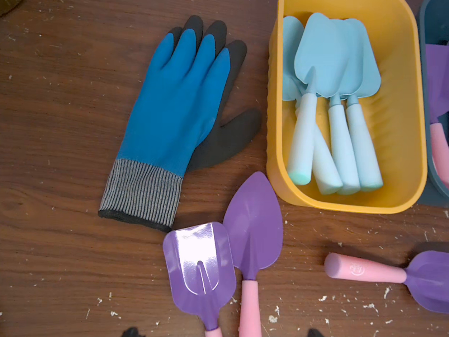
Input: Which sideways error, right or left from the camera's view, does the pink handle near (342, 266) have when the gripper is the reference?
Output: Right
Input: If I flick the pink handle sideways toward whichever left-or-right border of the image is farthest, does it go right or left?
Output: Left
